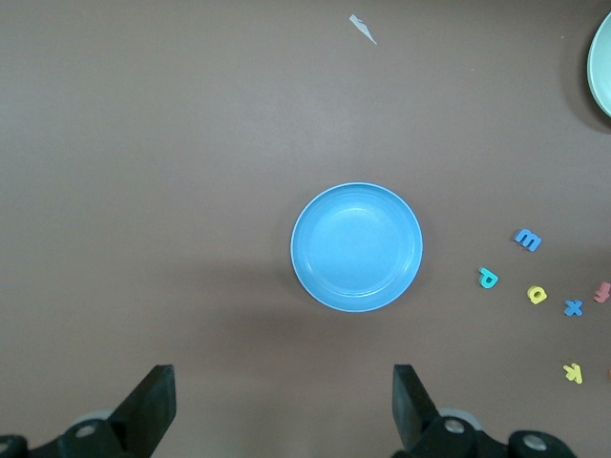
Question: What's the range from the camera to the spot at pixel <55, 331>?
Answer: 590 millimeters

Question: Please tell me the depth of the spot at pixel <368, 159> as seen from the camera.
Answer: 565 millimeters

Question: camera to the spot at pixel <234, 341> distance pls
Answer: 596 millimeters

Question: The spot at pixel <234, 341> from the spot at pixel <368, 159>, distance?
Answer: 358 millimeters

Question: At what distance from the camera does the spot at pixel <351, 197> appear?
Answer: 561 millimeters

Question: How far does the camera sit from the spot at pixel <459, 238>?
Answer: 581 millimeters

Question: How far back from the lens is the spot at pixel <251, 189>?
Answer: 568 millimeters

